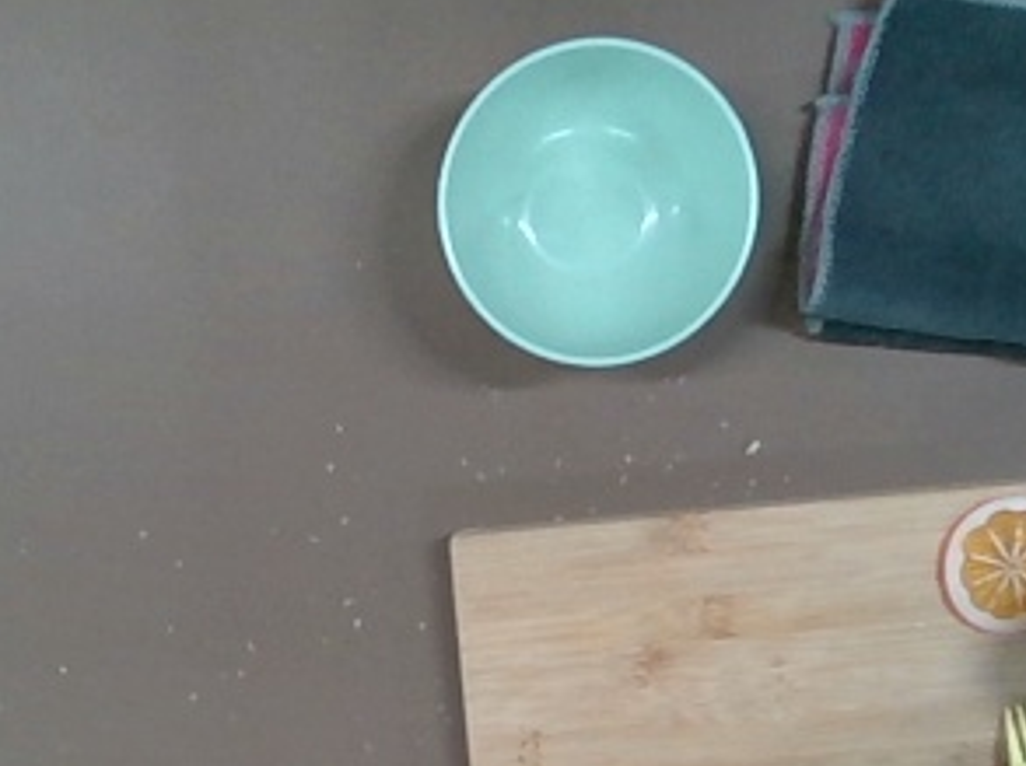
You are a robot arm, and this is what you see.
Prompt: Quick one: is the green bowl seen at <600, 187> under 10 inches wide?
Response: yes

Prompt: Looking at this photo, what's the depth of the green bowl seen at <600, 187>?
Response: 21.4 inches

